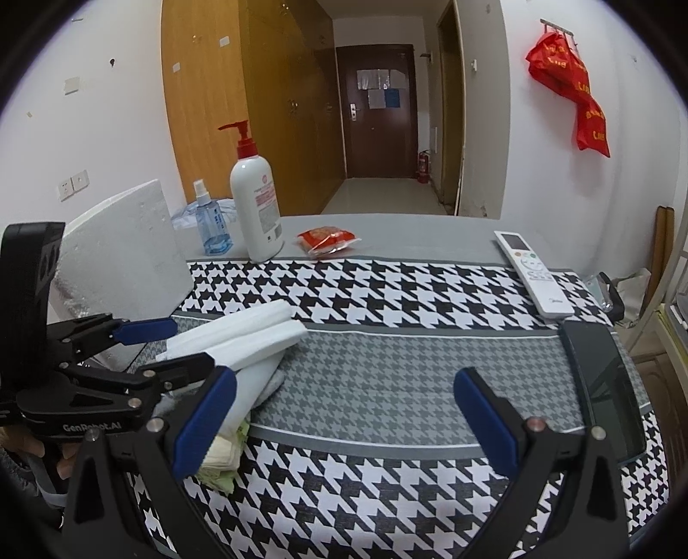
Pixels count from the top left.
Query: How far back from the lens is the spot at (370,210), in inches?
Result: I'd say 98.6 inches.
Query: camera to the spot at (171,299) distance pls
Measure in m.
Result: The camera is 0.283 metres from the spot at (171,299).
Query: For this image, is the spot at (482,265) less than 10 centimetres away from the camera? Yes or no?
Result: No
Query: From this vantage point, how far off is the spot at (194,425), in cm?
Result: Roughly 6.9 centimetres from the viewpoint.
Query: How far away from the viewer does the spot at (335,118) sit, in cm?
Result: Somewhere near 281.3 centimetres.
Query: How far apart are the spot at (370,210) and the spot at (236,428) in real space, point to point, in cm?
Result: Roughly 254.6 centimetres in a straight line.
